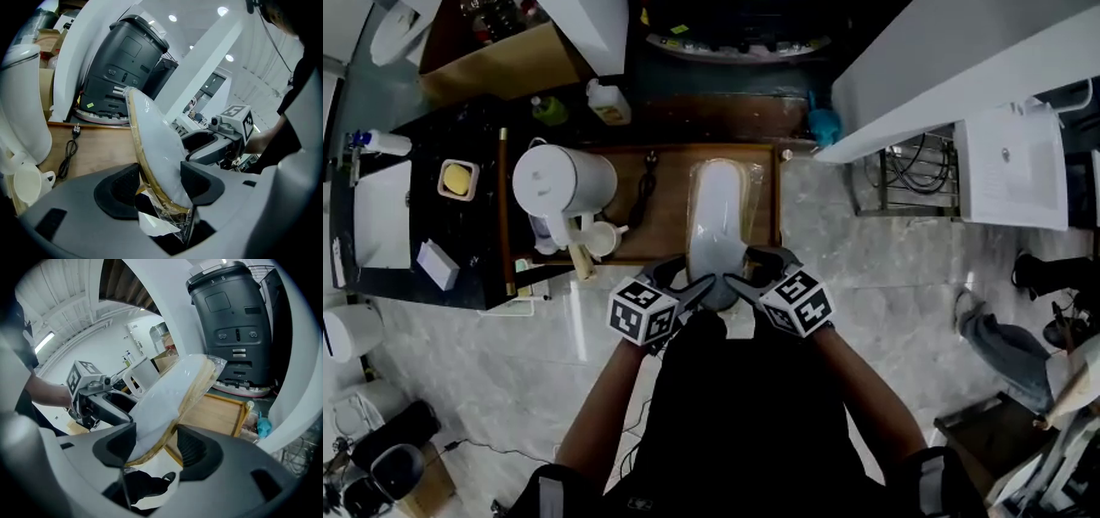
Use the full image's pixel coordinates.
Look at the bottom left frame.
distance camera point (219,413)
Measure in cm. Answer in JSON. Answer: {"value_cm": 22.9}
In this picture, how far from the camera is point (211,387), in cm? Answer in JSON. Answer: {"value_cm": 74.8}
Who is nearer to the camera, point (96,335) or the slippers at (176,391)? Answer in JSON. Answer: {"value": "slippers at (176,391)"}
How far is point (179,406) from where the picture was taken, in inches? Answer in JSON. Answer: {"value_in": 3.7}
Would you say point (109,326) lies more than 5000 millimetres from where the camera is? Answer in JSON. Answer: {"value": false}
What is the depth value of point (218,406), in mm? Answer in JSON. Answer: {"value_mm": 251}
